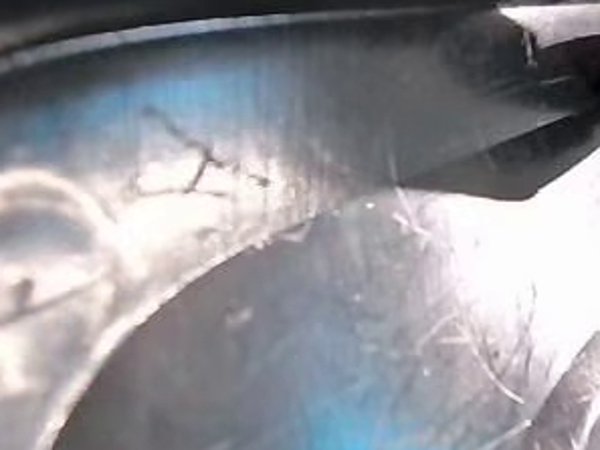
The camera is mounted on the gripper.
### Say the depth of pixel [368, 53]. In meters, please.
Estimated at 0.080 meters.

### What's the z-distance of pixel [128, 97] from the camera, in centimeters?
I'd say 7.0 centimeters.

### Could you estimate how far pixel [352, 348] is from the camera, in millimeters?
78 millimeters from the camera.

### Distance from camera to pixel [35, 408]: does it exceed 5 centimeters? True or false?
true

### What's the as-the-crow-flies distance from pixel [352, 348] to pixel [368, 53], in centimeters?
3.8 centimeters or so.

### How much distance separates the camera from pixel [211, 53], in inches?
Its depth is about 2.9 inches.

